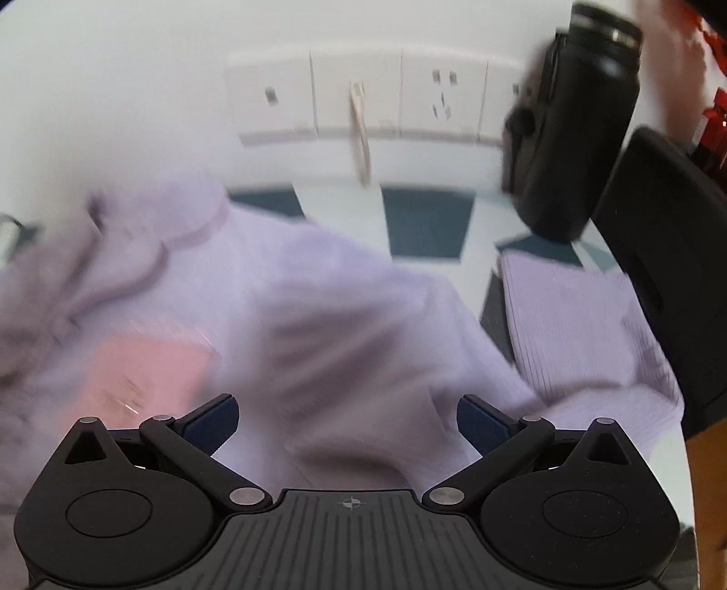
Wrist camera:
From the camera's viewpoint, the farther of the spot at pixel (x=236, y=191) and the spot at pixel (x=106, y=341) is the spot at pixel (x=236, y=191).
From where the picture was taken, the spot at pixel (x=494, y=335) is about 26.1 cm away.
A string stretched from the spot at pixel (x=236, y=191) to the spot at pixel (x=560, y=57) would measure 39.8 cm.
The camera's distance to the spot at pixel (x=560, y=57) comes out to 20.1 cm.
The distance from the spot at pixel (x=79, y=374) to the spot at pixel (x=112, y=536) is 24.2 cm.
Taking the spot at pixel (x=112, y=536) as the reference, the spot at pixel (x=584, y=72) is farther away by 14.7 cm.
The spot at pixel (x=79, y=374) has a depth from the camera of 20.5 cm.
A string stretched from the spot at pixel (x=494, y=335) to the spot at pixel (x=584, y=72) would measure 25.4 cm.
